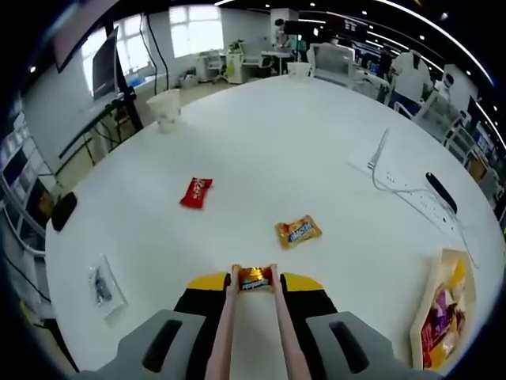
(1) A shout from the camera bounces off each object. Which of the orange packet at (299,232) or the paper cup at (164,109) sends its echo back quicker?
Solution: the orange packet
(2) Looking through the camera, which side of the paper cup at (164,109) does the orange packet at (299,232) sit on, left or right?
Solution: right
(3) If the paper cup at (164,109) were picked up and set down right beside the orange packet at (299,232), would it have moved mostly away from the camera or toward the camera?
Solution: toward the camera
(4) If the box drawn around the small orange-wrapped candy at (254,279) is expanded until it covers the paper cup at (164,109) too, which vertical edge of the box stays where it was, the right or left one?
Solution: right
